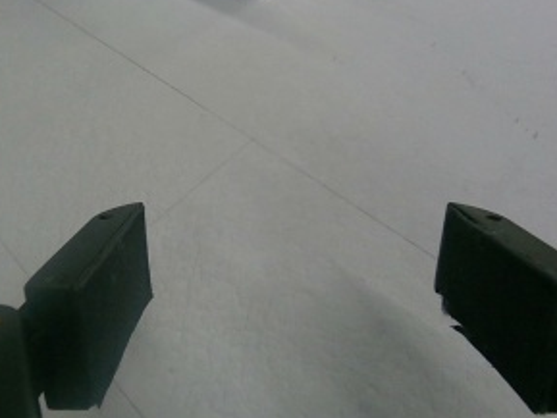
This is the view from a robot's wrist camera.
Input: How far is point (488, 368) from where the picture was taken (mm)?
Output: approximately 120 millimeters
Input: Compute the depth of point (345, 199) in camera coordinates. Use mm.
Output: approximately 152 millimeters
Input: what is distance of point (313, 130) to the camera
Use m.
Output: approximately 0.170 meters
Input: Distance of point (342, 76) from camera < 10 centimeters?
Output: no
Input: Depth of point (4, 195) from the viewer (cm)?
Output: approximately 15.4 centimeters
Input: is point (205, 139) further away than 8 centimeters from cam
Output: yes
